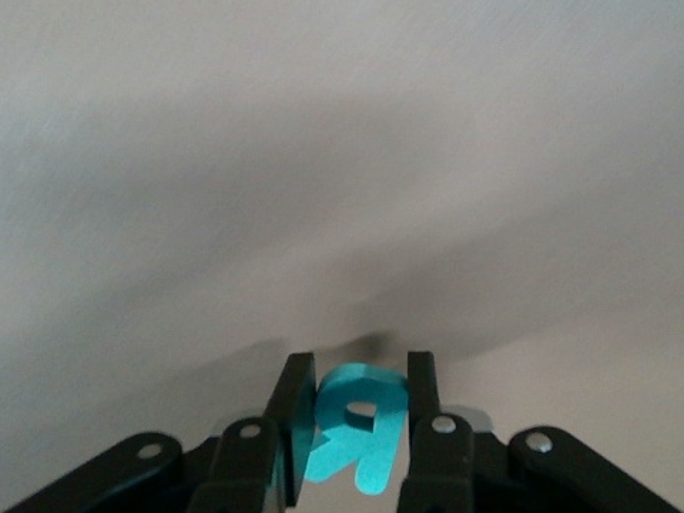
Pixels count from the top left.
**Question:** How much is the width of the teal uppercase letter at (x=356, y=439)? (Unit: centimetres) A rough figure will do.
**Answer:** About 2 cm

**Question:** From where this photo was taken, how far away is the teal uppercase letter at (x=356, y=439)? (Unit: centimetres) A rough figure will do.
**Answer:** About 14 cm

